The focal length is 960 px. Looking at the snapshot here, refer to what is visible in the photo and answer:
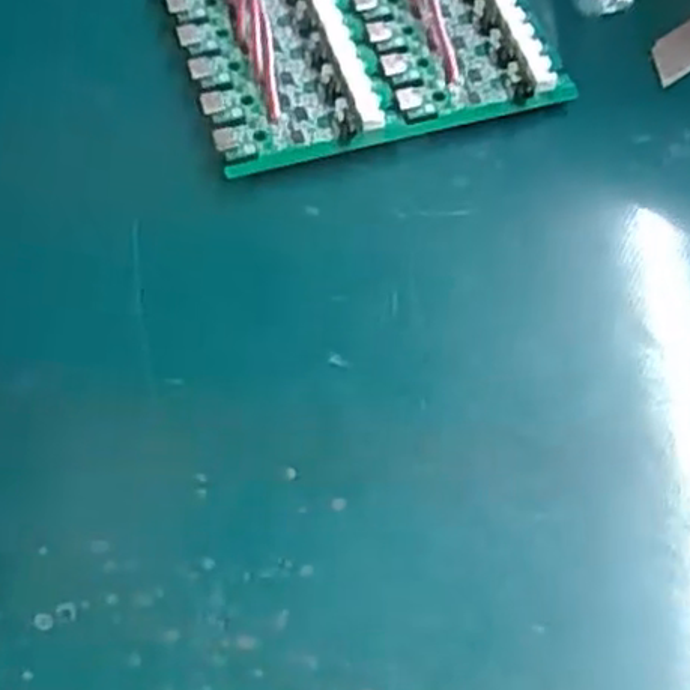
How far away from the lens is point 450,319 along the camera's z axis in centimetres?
29.9

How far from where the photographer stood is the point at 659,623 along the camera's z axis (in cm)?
25.5

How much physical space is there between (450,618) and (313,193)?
14.9cm

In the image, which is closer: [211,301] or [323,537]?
[323,537]

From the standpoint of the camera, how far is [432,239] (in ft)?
1.04

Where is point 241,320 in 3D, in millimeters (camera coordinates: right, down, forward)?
(-32, -7, 305)

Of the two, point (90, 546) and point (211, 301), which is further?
point (211, 301)

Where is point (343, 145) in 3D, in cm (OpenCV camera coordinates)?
(0.0, -6.6, 32.9)

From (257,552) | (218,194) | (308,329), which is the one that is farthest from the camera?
(218,194)

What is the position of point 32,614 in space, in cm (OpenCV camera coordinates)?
(-8.4, 7.3, 26.2)

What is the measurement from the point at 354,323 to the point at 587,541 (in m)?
0.10

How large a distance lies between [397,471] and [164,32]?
18.7cm

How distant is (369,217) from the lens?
1.052ft

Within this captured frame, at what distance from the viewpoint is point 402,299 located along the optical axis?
303mm

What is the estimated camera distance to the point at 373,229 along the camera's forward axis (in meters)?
0.32

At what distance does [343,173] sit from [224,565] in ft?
0.46

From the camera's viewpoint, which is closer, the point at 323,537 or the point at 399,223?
the point at 323,537

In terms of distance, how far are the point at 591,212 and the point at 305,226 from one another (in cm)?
9.5

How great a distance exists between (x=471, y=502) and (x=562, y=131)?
14.3 cm

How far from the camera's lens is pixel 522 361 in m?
0.29

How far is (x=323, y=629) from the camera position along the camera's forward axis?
0.26m

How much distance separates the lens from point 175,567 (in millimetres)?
266

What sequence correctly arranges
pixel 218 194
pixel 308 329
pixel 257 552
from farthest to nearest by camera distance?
pixel 218 194, pixel 308 329, pixel 257 552
